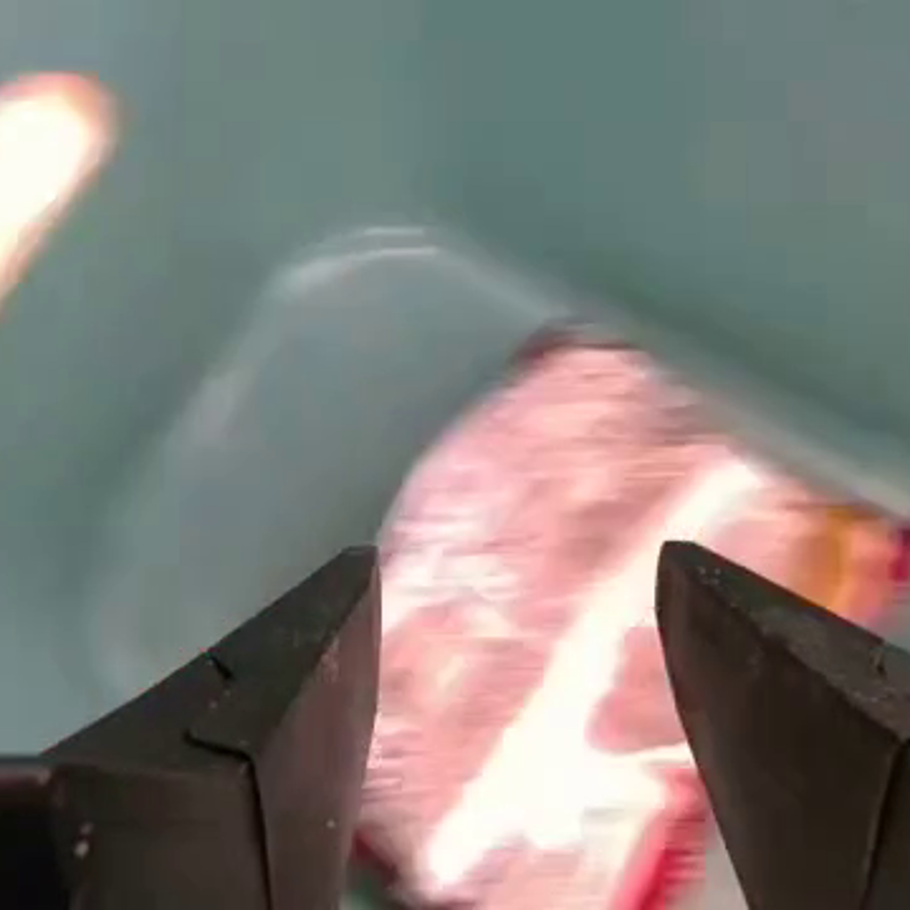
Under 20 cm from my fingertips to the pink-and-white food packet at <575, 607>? yes
